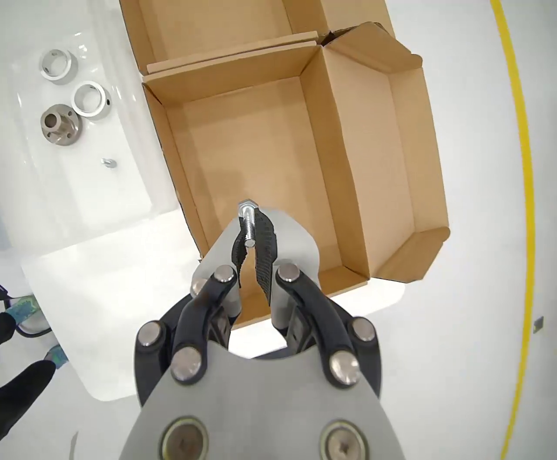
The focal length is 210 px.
Where along the depth axis is pixel (330, 435), counting from the camera?
~45 mm.
quick check: pixel (467, 372) or pixel (152, 77) closer to cam?
Pixel (152, 77).
From where this photo was taken, how far away is pixel (433, 392)?
~998 mm.
Is pixel (483, 200) less than 900 mm out from the lens? (yes/no)
Yes.
Pixel (454, 362) closer than 500 mm to the lens? (yes/no)
No.
please estimate depth for pixel (409, 423)
~1035 mm.
Measure pixel (409, 423) to pixel (454, 362), straight line.
~431 mm.
Give me the direct distance from pixel (467, 372) to pixel (433, 392).
~205 mm.
